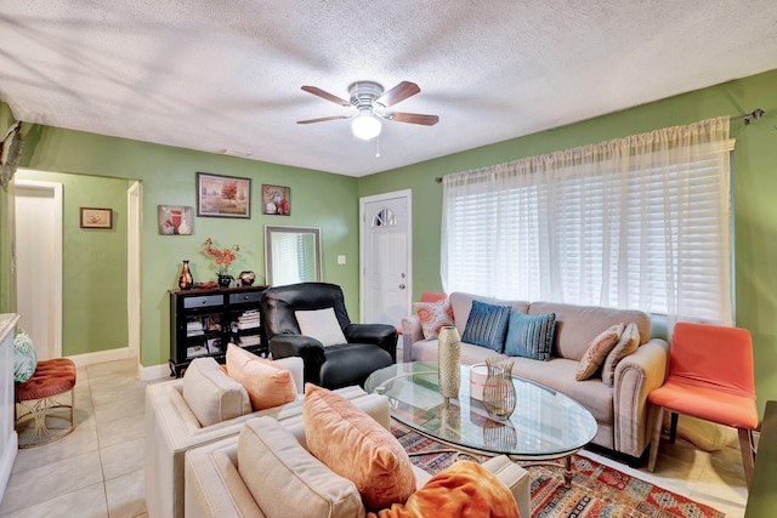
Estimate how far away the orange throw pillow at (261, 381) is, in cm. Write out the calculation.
Edge pixels: (225, 367), (296, 398)
Physical size ≈ 31.9 cm
Size in pixels = sqrt((296 - 225)^2 + (398 - 367)^2) = 77 px
Focal length ≈ 360 px
Distance from the camera = focal length * physical size / size in pixels = 360 * 31.9 / 77 = 149.1 cm
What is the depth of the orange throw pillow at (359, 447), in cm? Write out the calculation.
Edge pixels: (306, 384), (413, 493)
Physical size ≈ 39.8 cm
Size in pixels = sqrt((413 - 306)^2 + (493 - 384)^2) = 153 px
Distance from the camera = focal length * physical size / size in pixels = 360 * 39.8 / 153 = 93.6 cm
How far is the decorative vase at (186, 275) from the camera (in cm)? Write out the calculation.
Edge pixels: (184, 260), (185, 290)
Physical size ≈ 32.0 cm
Size in pixels = sqrt((185 - 184)^2 + (290 - 260)^2) = 30 px
Distance from the camera = focal length * physical size / size in pixels = 360 * 32.0 / 30 = 384.0 cm
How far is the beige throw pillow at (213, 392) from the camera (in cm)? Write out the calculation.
Edge pixels: (203, 357), (223, 422)
Physical size ≈ 26.4 cm
Size in pixels = sqrt((223 - 203)^2 + (422 - 357)^2) = 68 px
Distance from the camera = focal length * physical size / size in pixels = 360 * 26.4 / 68 = 139.8 cm
